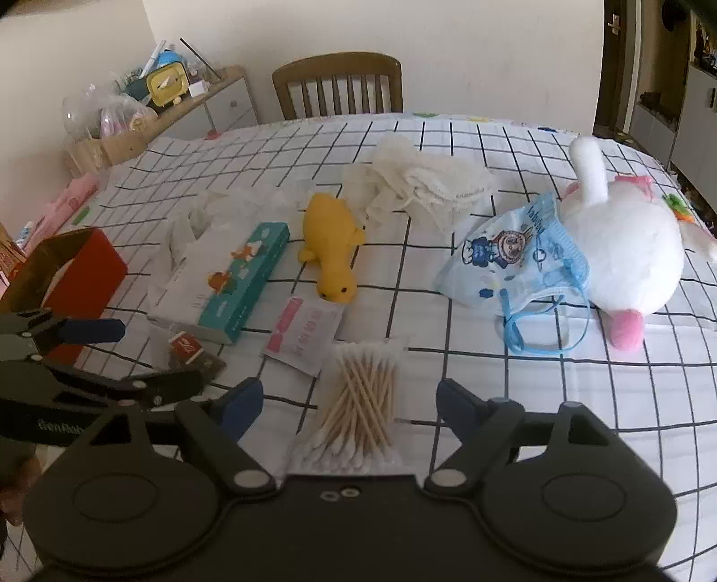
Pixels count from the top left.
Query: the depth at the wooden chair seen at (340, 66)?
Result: 84.8 cm
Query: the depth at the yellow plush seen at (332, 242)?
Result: 24.3 cm
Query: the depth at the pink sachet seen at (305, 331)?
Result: 20.8 cm
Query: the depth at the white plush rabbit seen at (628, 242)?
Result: 14.7 cm
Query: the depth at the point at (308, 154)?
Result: 39.9 cm
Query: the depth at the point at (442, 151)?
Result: 35.9 cm
